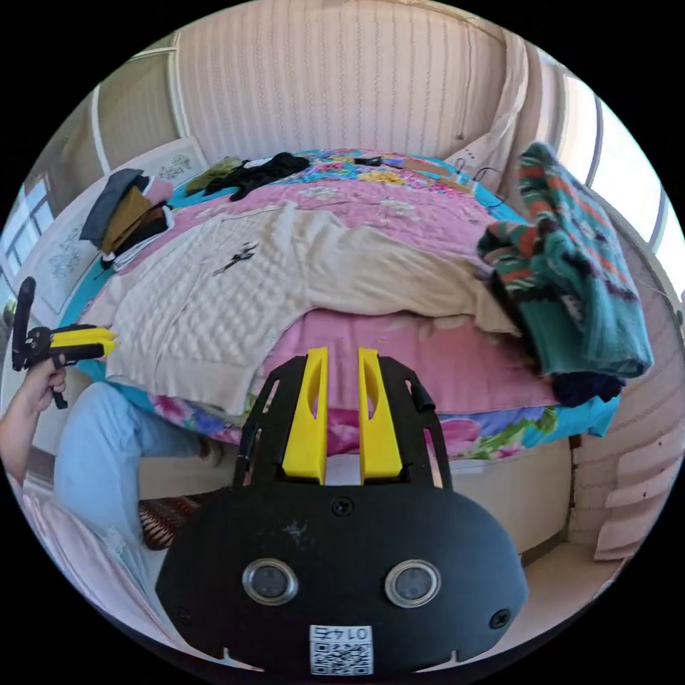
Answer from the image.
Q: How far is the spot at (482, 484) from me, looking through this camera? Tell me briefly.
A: The depth of the spot at (482, 484) is 60.9 cm.
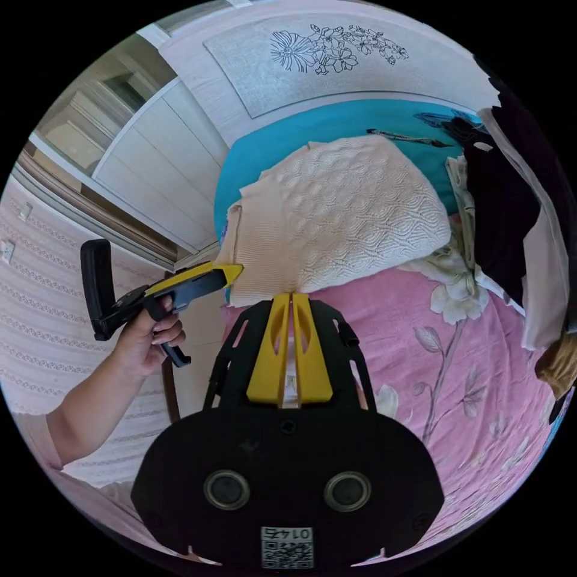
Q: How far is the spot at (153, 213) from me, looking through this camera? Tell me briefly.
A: The depth of the spot at (153, 213) is 76.3 cm.
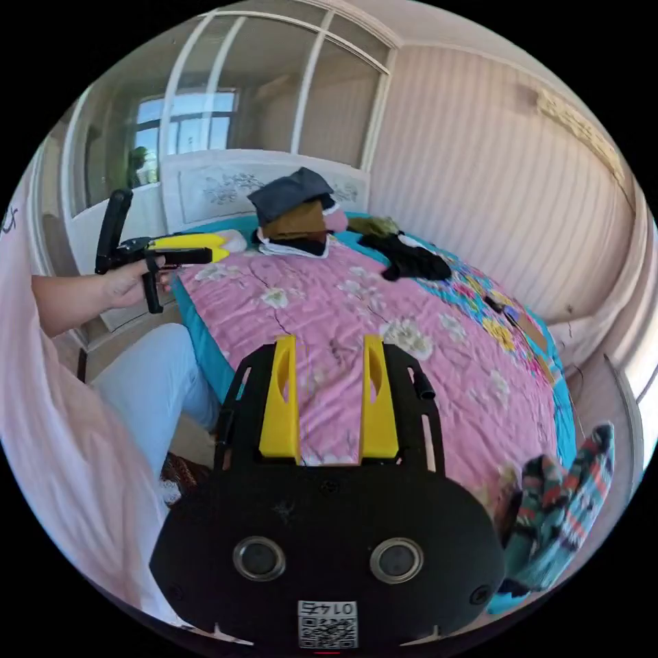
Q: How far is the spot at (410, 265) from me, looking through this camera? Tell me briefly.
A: The depth of the spot at (410, 265) is 91.6 cm.
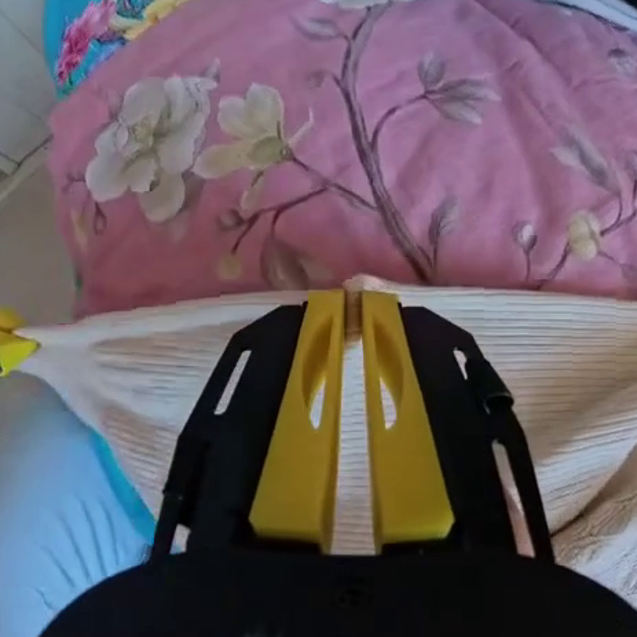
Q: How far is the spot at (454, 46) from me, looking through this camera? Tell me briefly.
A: The depth of the spot at (454, 46) is 22.6 cm.
